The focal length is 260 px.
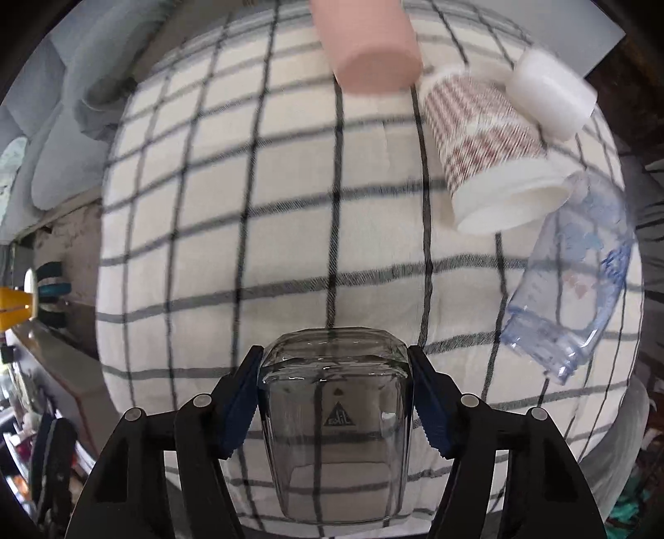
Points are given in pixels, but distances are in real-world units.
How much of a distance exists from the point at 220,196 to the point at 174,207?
4.3 cm

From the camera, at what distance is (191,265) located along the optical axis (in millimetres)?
158

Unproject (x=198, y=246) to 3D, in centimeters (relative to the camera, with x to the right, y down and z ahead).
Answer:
(-9.5, -2.7, 15.8)

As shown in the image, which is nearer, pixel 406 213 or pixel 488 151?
pixel 488 151

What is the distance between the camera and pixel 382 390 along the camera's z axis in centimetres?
8.6

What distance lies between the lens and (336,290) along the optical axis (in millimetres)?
151

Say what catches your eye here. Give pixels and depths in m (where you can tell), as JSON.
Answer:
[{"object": "clear square glass cup", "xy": [336, 431]}, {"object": "pink cup", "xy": [369, 46]}, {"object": "small white cup", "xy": [548, 95]}, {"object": "clear blue-printed plastic cup", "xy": [573, 274]}, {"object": "patterned paper cup", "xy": [490, 158], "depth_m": 0.087}, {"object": "checked cloth", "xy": [249, 249], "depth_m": 0.155}]

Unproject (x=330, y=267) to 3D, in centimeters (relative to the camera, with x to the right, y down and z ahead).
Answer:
(-0.2, -1.0, 15.1)

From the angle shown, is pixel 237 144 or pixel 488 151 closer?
pixel 488 151

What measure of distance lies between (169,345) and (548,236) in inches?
10.40

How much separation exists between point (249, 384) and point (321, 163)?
133 mm

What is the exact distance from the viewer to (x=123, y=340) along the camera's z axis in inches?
6.58

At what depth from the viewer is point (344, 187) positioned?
0.15 m

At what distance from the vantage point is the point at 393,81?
4.90 inches

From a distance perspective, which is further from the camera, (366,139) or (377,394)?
(366,139)

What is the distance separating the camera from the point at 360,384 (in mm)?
87

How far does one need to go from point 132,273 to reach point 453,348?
0.25 meters

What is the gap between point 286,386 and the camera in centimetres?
8.8
